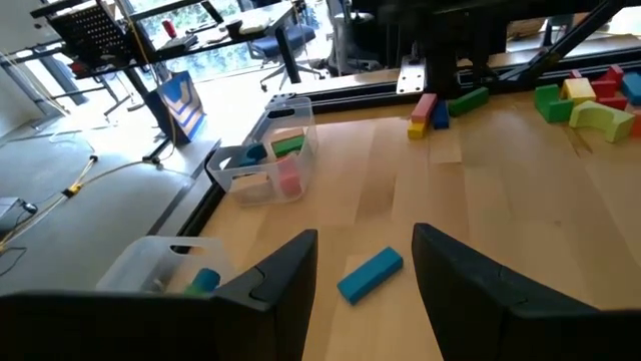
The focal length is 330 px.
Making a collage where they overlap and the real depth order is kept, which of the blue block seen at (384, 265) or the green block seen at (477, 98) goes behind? the green block
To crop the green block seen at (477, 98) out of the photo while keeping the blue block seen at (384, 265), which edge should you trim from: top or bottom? top
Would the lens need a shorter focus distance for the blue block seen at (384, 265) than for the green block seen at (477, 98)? yes
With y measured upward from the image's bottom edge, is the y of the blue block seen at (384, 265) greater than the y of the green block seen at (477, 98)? no
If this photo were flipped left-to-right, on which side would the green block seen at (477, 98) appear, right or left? left
